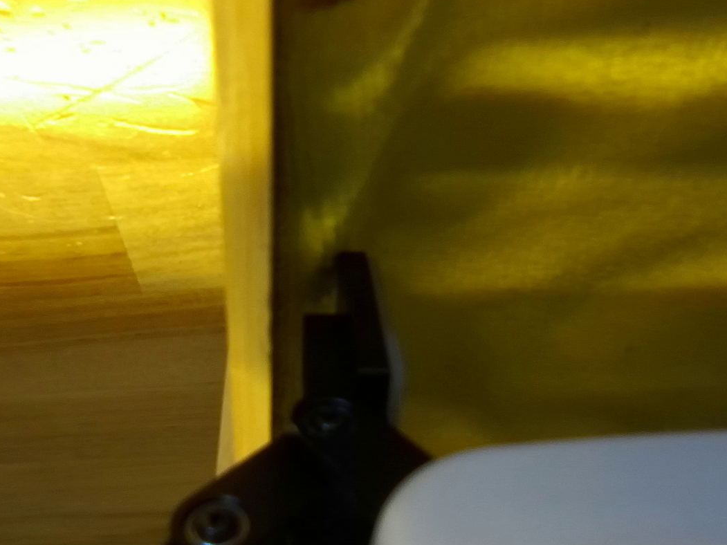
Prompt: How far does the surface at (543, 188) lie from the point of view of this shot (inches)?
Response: The surface at (543, 188) sits about 6.7 inches away.

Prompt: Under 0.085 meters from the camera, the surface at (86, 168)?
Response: no

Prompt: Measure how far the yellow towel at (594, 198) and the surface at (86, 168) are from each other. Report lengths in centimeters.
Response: About 12.0 centimeters.

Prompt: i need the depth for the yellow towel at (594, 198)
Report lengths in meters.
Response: Looks like 0.172 meters.

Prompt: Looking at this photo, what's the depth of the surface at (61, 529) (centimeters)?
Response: Depth: 31.3 centimeters.

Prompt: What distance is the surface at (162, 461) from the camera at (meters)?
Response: The camera is 0.275 meters from the surface at (162, 461).

